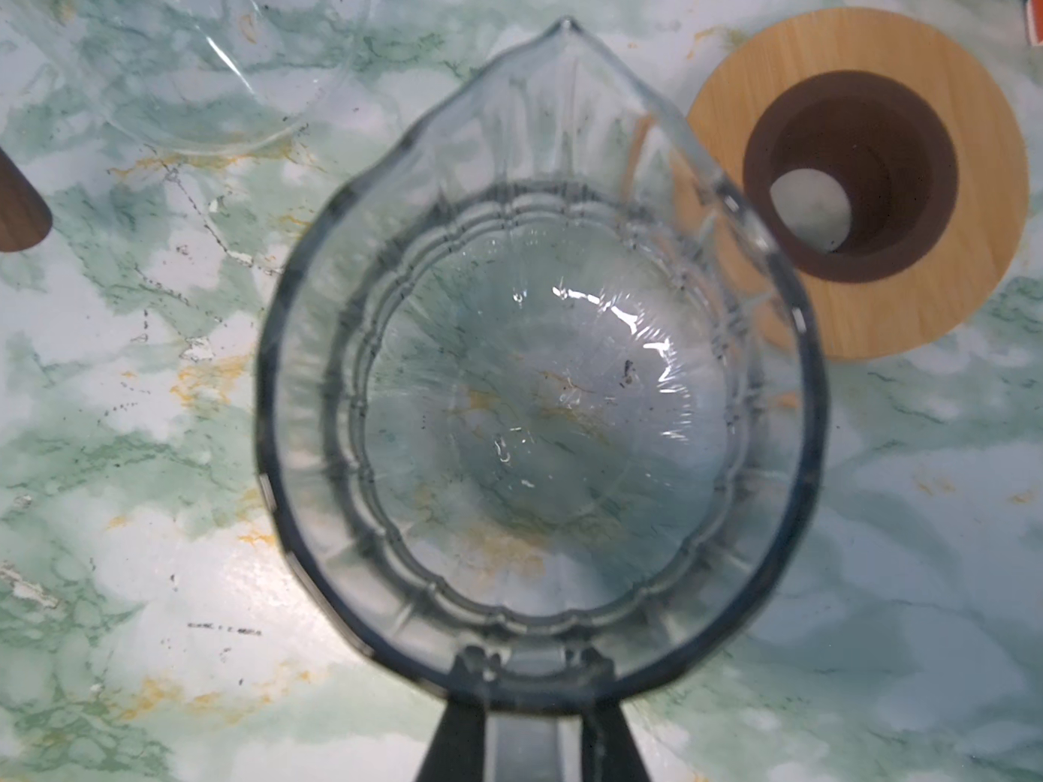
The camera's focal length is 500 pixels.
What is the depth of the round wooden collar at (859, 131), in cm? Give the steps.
Actual size ~ 9.7 cm
Edge pixels: (793, 18), (968, 315)
Size in pixels = sqrt((968 - 793)**2 + (315 - 18)**2) = 345 px
Distance = focal length * actual size / size in pixels = 500 * 9.7 / 345 = 14.1 cm
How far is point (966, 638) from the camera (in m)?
0.16
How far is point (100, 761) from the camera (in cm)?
17.8
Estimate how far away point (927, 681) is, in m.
0.16
